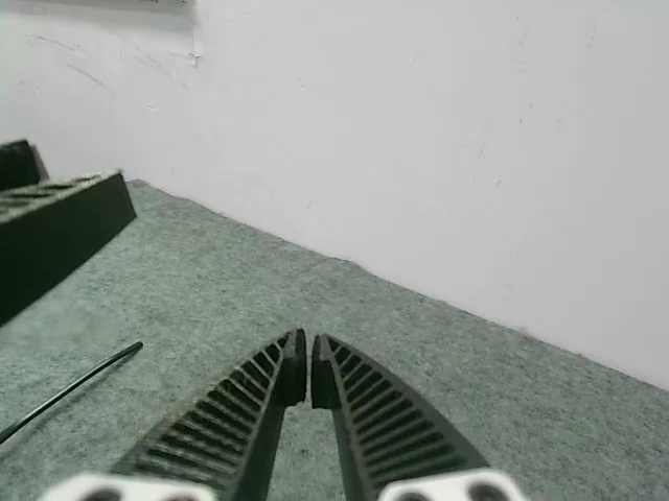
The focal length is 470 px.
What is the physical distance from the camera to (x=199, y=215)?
23.06 inches

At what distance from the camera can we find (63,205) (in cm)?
12.2

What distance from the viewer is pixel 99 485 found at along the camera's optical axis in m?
0.066

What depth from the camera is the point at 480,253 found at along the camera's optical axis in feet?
1.395

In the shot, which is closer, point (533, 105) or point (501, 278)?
point (533, 105)

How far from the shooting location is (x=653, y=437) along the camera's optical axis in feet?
1.070

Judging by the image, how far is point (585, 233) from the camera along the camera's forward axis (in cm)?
37.0

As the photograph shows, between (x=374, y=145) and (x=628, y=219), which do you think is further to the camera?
(x=374, y=145)

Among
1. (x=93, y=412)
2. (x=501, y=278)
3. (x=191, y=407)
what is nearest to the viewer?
(x=191, y=407)

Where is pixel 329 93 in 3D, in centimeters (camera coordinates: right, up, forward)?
(-1.5, 15.5, 46.4)

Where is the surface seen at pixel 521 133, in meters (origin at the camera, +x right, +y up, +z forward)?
(0.139, 0.093, 0.374)

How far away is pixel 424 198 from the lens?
0.440 meters

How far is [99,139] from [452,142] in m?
0.566

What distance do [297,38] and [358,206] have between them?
0.175 m

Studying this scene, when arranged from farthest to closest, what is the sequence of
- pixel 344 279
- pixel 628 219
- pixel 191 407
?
pixel 344 279 → pixel 628 219 → pixel 191 407

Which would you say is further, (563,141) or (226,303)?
(226,303)

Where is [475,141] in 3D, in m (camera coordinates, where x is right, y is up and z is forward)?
(0.109, 0.092, 0.396)

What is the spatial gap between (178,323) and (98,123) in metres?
0.467

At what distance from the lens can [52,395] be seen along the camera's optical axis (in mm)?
309

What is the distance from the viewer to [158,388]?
12.70 inches

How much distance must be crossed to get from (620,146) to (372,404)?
1.068ft

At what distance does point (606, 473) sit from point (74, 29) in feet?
2.653

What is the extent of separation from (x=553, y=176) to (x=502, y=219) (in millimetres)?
54
